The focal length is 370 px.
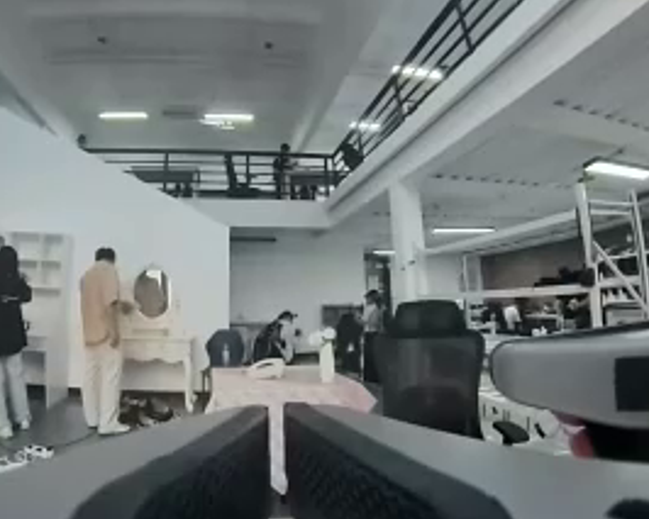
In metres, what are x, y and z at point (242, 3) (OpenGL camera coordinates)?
(-1.075, 3.664, -4.391)

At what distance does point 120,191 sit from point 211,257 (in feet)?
4.20

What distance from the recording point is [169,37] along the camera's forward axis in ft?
15.64

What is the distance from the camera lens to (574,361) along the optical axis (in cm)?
12.6

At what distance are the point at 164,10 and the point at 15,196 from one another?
338.8 cm

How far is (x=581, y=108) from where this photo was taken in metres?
2.63

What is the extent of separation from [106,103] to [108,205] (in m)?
4.04

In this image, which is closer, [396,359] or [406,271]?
[396,359]

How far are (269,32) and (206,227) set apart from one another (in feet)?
11.22

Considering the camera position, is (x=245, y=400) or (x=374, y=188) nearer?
(x=245, y=400)

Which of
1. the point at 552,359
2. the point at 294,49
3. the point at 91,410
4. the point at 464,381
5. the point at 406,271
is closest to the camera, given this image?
the point at 552,359

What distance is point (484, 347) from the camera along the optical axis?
1641mm

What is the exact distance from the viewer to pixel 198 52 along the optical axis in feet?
17.09

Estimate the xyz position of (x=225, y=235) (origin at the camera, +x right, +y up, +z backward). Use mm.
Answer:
(-1114, 268, -4039)

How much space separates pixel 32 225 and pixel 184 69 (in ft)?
12.67

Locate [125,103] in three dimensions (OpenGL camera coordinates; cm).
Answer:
(-388.1, 306.7, -612.6)

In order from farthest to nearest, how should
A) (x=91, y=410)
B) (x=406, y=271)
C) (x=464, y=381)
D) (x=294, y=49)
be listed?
1. (x=294, y=49)
2. (x=406, y=271)
3. (x=91, y=410)
4. (x=464, y=381)

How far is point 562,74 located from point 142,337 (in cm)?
405.0

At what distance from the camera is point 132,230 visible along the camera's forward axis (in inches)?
143.51

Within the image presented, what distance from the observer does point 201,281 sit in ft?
12.72

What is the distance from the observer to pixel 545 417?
7.087 ft

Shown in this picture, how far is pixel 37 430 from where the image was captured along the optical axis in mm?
2363

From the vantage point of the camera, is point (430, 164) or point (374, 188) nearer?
point (430, 164)
